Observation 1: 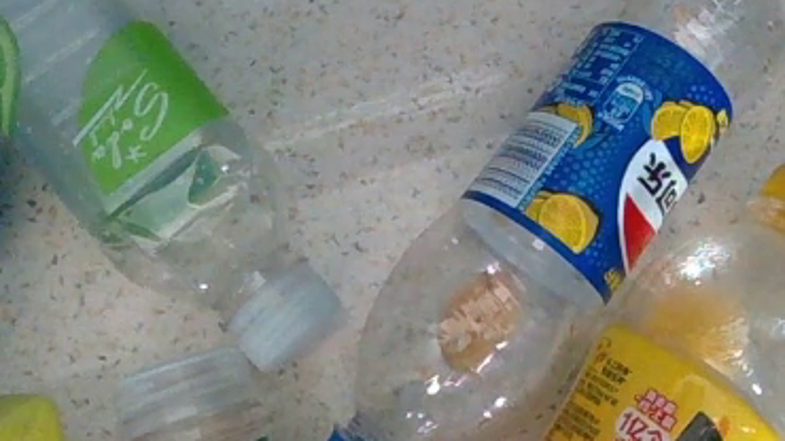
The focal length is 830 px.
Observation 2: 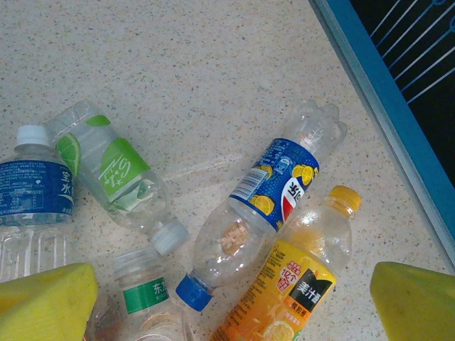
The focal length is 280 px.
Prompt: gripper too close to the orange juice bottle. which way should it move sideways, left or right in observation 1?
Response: left

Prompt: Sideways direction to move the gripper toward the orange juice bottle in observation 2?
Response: right

